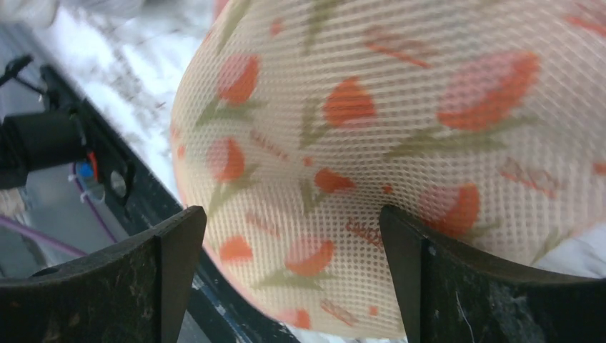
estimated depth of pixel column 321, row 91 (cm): 13.0
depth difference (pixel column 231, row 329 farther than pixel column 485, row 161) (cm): 18.8
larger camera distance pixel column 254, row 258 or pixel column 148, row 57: pixel column 148, row 57
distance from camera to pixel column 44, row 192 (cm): 55.9
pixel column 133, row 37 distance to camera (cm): 25.4
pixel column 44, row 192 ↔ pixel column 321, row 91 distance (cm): 65.0
